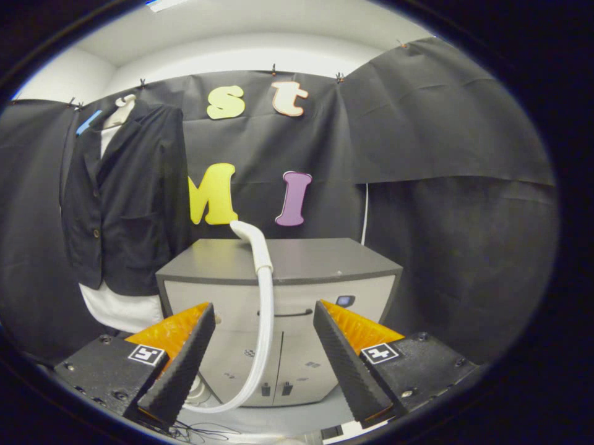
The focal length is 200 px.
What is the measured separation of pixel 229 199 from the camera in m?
0.899

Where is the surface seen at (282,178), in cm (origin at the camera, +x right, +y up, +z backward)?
(-6.6, 24.3, -94.6)

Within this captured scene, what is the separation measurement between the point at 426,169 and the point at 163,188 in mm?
768

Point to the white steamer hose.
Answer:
(266, 321)

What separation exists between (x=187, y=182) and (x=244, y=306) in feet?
1.377

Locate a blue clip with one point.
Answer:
(87,122)

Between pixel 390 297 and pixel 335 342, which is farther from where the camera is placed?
pixel 390 297

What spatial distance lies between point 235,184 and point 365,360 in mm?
934

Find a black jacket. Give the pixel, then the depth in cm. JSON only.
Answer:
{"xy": [125, 198], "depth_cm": 37.3}

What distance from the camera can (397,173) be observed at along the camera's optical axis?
0.657 meters

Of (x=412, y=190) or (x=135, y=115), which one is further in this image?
(x=412, y=190)

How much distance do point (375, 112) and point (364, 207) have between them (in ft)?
1.887

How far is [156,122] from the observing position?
39.4cm

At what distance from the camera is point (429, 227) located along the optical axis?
58.0 centimetres

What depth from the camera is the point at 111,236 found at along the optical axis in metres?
0.360

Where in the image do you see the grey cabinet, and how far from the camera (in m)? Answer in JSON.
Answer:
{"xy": [335, 259], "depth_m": 0.475}

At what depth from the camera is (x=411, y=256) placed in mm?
682

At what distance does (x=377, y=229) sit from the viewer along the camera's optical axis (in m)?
0.905

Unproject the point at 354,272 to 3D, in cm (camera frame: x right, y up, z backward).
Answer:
(12.1, -11.6, -38.4)

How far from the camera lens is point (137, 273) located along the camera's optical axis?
381 millimetres

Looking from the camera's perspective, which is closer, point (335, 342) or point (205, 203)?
point (335, 342)
